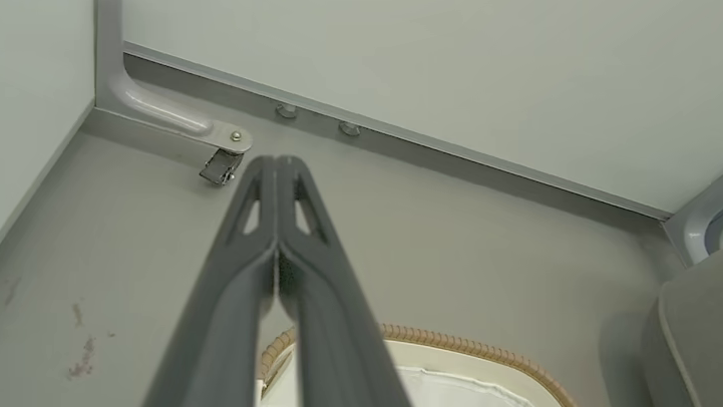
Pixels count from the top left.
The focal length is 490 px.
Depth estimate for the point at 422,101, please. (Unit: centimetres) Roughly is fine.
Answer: 73
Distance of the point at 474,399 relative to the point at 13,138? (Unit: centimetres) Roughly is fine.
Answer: 48
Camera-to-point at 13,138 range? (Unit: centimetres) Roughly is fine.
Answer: 38
